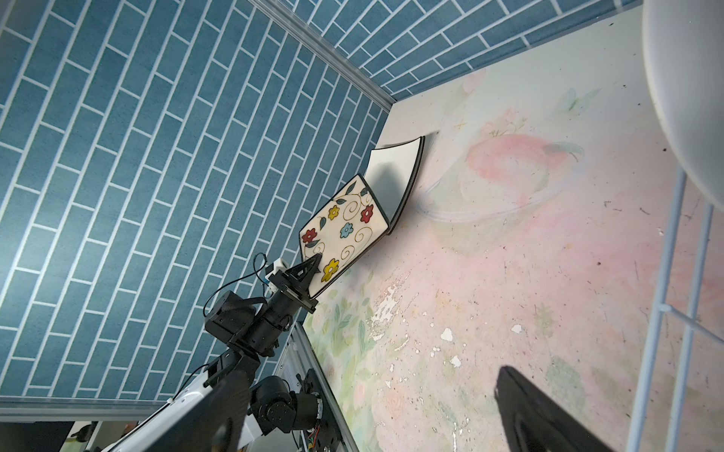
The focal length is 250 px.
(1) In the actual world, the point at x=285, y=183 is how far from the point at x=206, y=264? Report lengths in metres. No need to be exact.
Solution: Roughly 0.30 metres.
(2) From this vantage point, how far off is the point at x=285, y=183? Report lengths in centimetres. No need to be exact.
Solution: Roughly 74 centimetres.
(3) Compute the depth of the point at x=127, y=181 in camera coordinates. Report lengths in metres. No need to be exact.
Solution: Roughly 0.58 metres.
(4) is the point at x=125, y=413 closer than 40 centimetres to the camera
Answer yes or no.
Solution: No.
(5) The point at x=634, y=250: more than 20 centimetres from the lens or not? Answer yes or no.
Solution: Yes.
